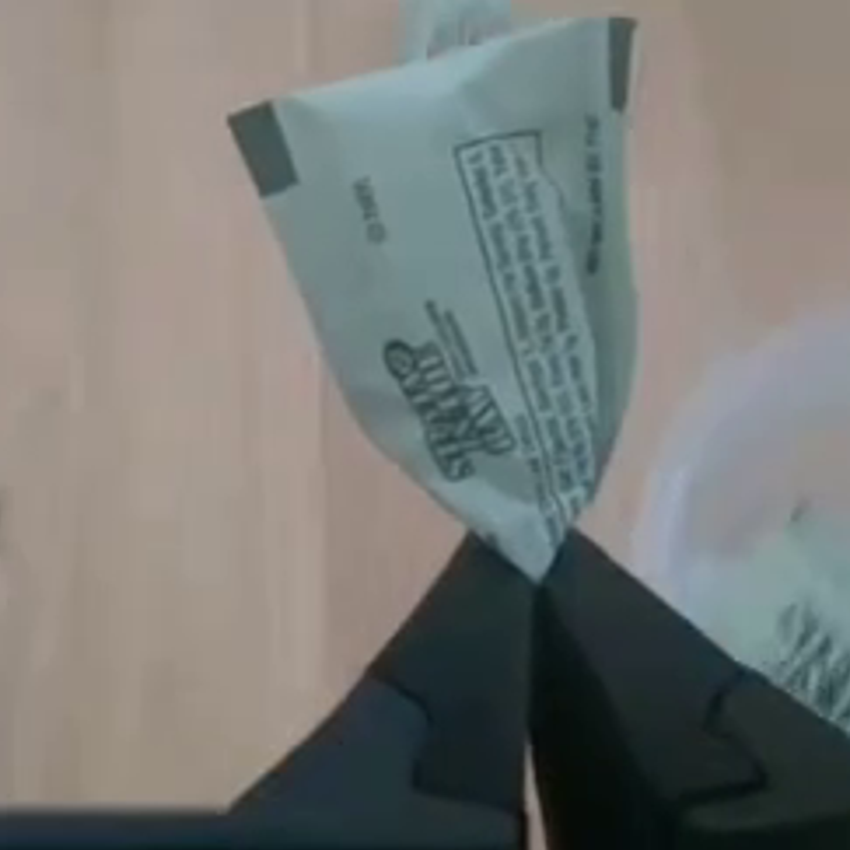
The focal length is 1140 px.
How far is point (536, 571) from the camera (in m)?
0.096
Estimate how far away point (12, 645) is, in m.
0.205
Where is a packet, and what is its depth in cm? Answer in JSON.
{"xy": [435, 166], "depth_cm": 9.2}
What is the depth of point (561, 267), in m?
0.093
